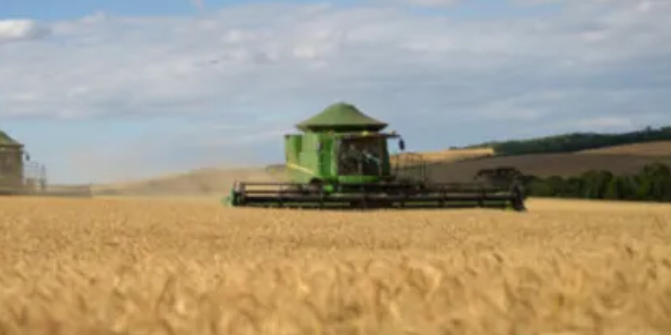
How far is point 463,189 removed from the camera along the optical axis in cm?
4326

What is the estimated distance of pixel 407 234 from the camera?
755 inches

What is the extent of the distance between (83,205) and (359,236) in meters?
21.2

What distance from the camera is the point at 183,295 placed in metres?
4.23

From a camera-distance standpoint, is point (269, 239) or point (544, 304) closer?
point (544, 304)

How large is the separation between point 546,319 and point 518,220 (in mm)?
21924

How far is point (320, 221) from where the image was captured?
2659 centimetres

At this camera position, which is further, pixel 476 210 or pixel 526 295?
pixel 476 210

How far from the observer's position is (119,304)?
4151 mm

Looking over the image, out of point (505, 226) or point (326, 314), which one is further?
point (505, 226)

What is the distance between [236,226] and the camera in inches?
879

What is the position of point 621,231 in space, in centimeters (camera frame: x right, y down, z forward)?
(467, 103, 1635)

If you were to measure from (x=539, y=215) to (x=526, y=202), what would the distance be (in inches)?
697

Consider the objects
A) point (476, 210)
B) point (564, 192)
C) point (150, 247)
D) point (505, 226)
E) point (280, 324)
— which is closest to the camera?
point (280, 324)

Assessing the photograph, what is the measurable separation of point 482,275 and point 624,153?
2203 inches

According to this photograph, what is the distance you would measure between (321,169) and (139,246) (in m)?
29.9

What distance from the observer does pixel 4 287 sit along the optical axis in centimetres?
445

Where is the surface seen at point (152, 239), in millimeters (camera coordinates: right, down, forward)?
(-2942, 1160, 15044)

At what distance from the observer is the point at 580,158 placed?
2391 inches

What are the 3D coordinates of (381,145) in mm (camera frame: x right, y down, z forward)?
(1930, -971, 41249)

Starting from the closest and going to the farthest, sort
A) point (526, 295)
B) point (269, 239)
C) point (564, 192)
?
point (526, 295) → point (269, 239) → point (564, 192)

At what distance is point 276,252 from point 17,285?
4908 mm

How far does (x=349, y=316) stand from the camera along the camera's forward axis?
412 cm
